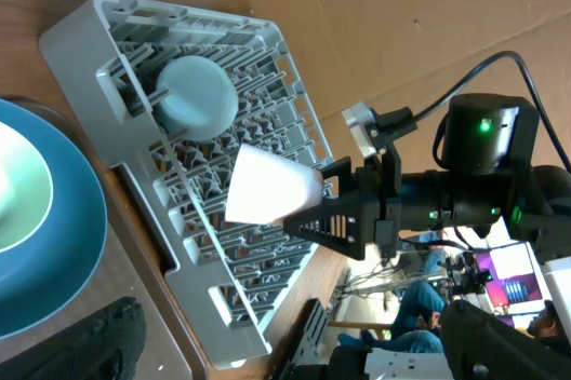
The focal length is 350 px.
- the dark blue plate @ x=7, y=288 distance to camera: 30.6 cm
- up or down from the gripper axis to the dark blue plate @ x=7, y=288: down
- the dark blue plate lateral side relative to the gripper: left
